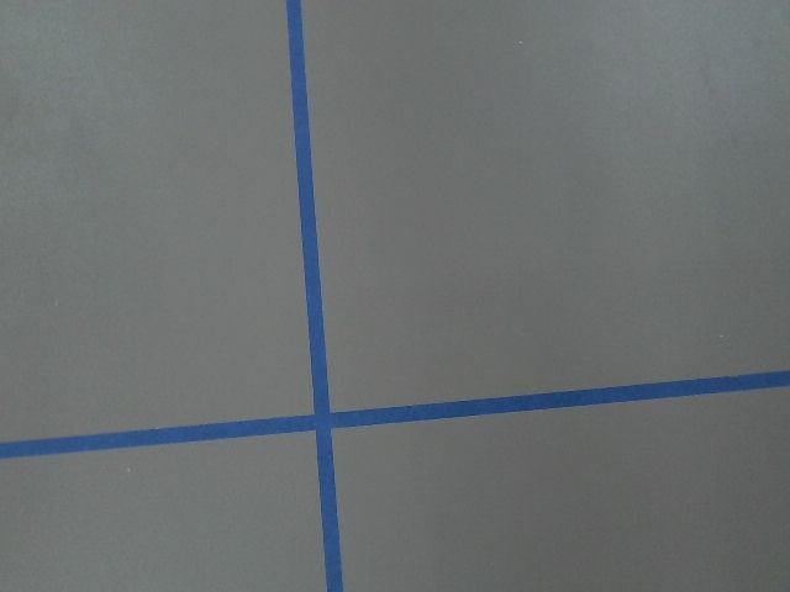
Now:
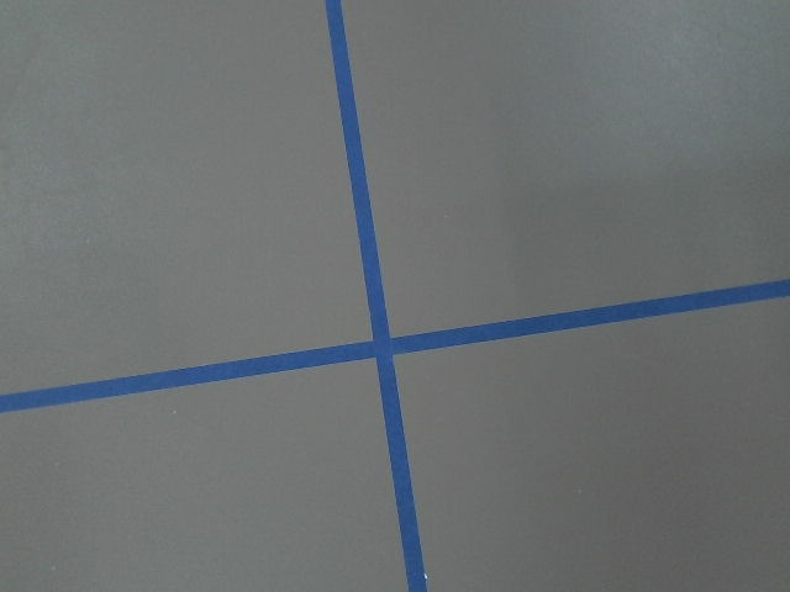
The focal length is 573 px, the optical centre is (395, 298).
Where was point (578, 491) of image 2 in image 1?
[491, 563]
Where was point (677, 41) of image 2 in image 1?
[622, 140]
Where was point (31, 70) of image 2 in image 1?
[6, 135]
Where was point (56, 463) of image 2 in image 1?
[19, 510]
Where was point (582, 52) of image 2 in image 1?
[530, 147]
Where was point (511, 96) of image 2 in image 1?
[459, 187]
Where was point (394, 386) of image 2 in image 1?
[330, 458]
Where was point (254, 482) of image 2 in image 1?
[198, 539]
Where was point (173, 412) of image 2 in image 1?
[127, 470]
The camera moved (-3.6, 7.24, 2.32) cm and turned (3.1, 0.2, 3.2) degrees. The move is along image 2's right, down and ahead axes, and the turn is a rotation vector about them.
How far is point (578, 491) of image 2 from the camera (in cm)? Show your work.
Same point in image 1: (491, 563)
Lens distortion: small
With the camera's turn undone = (491, 563) rotated by (-3.1, -0.2, -3.2) degrees = (507, 595)
Disparity in y = 595 - 491 = 104 px
Pixels from centre = 595 - 298 = 297 px
Depth = (focal length * move down - pixels from centre * move ahead) / disparity = (573 * 7.24 - 297 * 2.32) / 104 = (4148.52 - 689.04) / 104 = 3459.48 / 104 = 33.3 cm
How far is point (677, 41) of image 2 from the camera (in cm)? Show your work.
Same point in image 1: (622, 140)
Lens distortion: small
With the camera's turn undone = (622, 140) rotated by (-3.1, -0.2, -3.2) degrees = (608, 161)
Disparity in y = 161 - 41 = 120 px
Pixels from centre = 161 - 298 = -137 px
Depth = (focal length * move down - pixels from centre * move ahead) / disparity = (573 * 7.24 - (-137) * 2.32) / 120 = (4148.52 - (-317.84)) / 120 = 4466.36 / 120 = 37.2 cm
